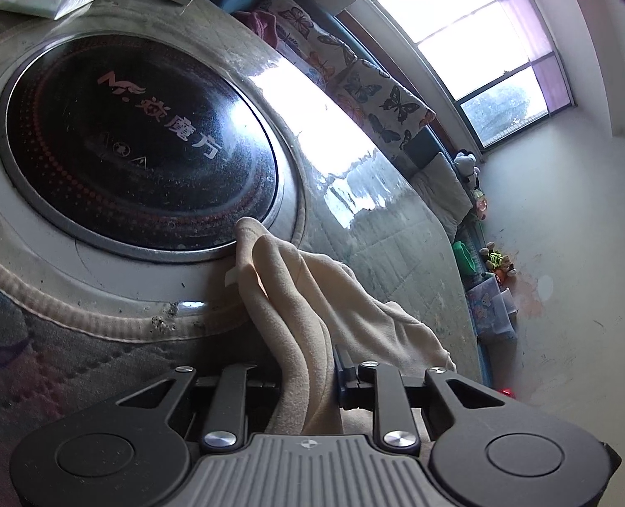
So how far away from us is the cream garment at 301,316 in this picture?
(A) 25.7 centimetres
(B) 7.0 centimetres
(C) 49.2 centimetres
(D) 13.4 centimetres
(D)
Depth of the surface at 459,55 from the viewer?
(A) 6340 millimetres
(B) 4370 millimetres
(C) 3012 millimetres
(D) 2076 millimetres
(D)
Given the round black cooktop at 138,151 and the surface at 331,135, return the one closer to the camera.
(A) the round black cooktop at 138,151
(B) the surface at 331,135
(A)
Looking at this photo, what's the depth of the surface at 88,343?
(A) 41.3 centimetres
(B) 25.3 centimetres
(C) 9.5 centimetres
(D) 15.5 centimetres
(C)
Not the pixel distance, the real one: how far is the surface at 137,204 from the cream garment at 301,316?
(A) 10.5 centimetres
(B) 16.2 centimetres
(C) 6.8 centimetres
(A)
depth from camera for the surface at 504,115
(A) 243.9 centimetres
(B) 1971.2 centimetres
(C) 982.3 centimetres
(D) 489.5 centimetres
(A)
